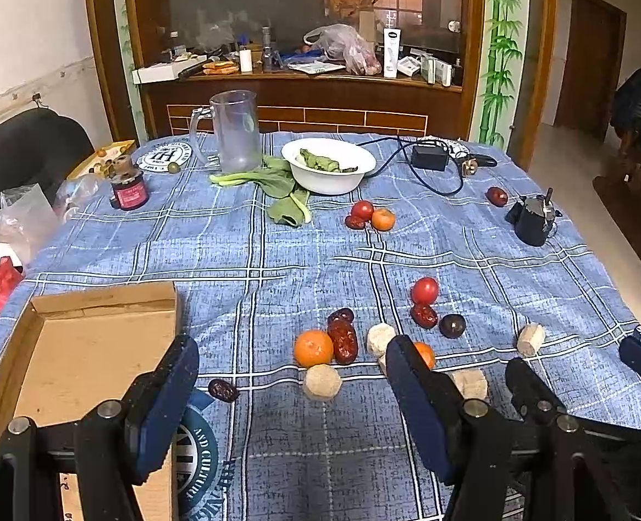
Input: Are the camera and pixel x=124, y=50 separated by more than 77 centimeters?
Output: Yes.
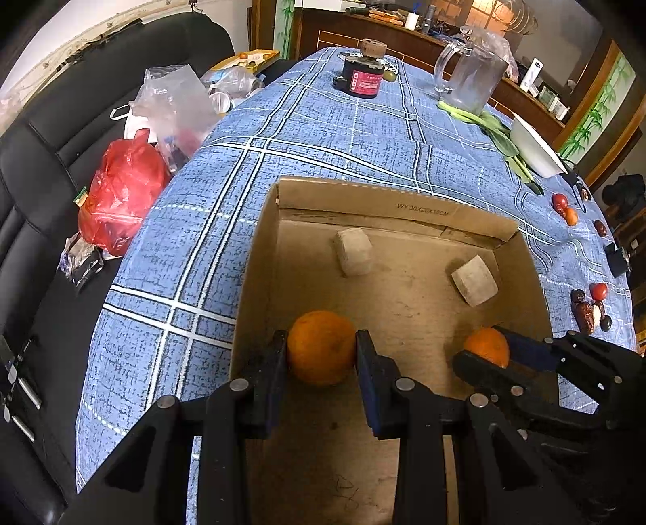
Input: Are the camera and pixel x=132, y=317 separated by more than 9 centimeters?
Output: Yes.
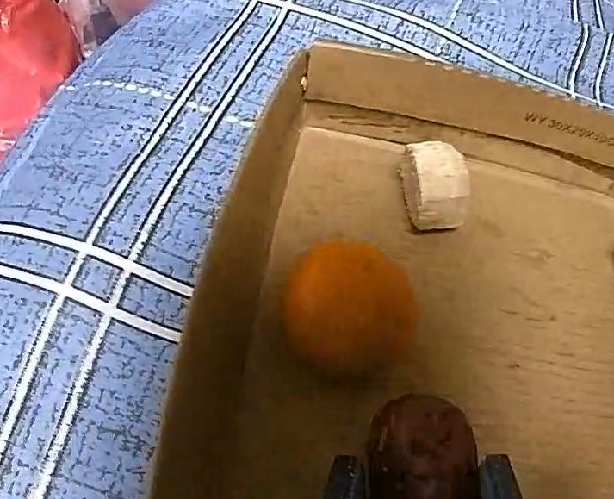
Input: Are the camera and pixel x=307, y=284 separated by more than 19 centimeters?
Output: No.
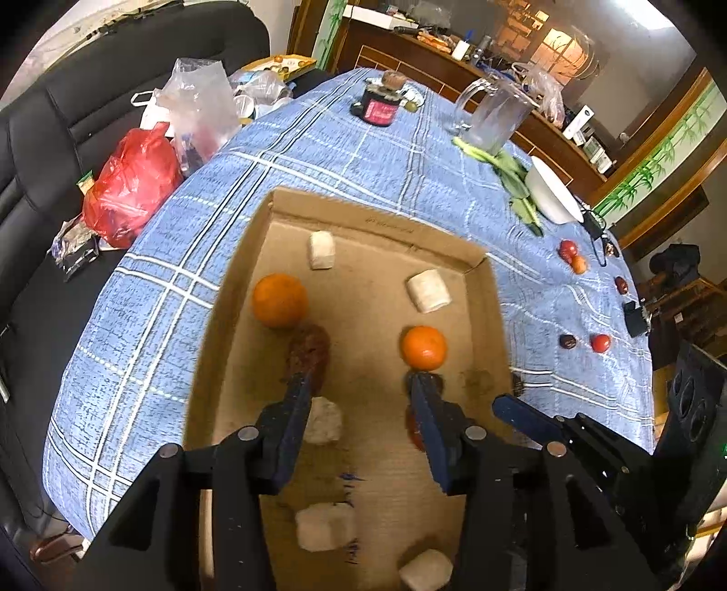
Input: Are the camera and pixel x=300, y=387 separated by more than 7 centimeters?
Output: Yes.
